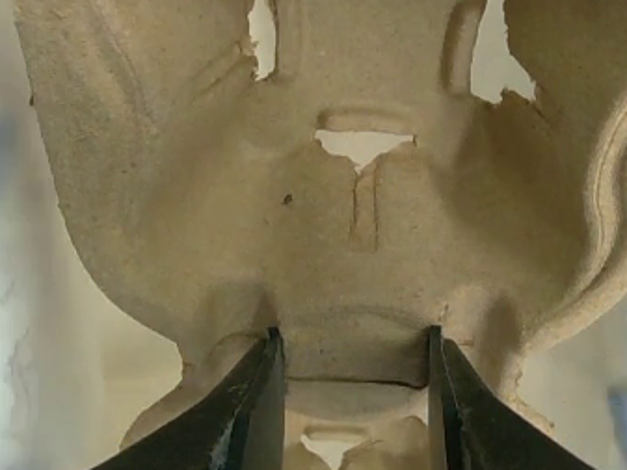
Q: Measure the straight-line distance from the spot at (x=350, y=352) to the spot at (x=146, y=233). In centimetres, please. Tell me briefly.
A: About 4.8 cm, straight-line.
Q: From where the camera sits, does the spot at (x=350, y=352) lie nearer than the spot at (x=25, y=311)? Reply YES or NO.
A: YES
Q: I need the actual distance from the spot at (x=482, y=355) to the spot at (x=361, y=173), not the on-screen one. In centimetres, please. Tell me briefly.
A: Just about 4.6 cm.
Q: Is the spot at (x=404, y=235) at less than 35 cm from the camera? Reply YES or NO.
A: YES
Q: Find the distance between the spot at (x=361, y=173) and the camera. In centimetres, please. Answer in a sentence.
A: The spot at (x=361, y=173) sits about 15.6 cm away.
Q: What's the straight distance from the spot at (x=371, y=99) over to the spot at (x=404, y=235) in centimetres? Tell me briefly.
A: Around 2.9 cm, point to point.
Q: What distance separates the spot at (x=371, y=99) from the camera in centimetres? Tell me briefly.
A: Somewhere near 15.2 cm.
